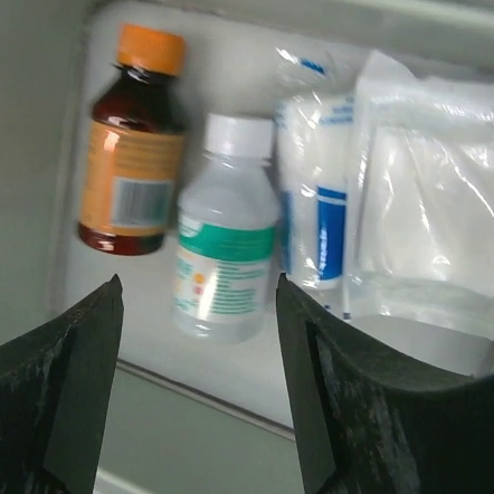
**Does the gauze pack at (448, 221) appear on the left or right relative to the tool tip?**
right

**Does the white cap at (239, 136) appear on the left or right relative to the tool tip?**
right

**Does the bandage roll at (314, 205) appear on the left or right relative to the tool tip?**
right

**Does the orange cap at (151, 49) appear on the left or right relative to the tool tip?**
left

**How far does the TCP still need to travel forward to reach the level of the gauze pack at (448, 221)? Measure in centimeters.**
3.9

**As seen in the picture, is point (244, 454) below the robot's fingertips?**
yes

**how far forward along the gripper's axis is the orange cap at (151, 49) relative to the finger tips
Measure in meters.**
0.094

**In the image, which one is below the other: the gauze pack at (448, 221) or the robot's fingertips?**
the robot's fingertips

